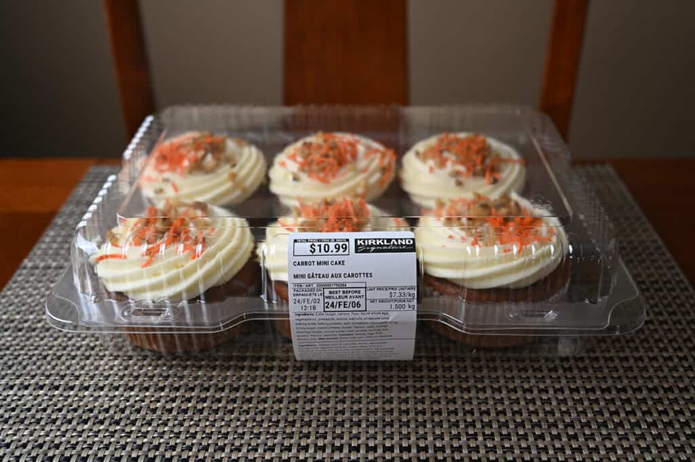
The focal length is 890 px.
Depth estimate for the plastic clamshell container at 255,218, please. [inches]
22.9 inches

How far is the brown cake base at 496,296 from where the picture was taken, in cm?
56.2 centimetres

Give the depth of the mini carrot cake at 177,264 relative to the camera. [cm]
55.6 centimetres

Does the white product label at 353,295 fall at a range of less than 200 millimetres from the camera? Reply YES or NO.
NO

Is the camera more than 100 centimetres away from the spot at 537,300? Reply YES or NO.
NO

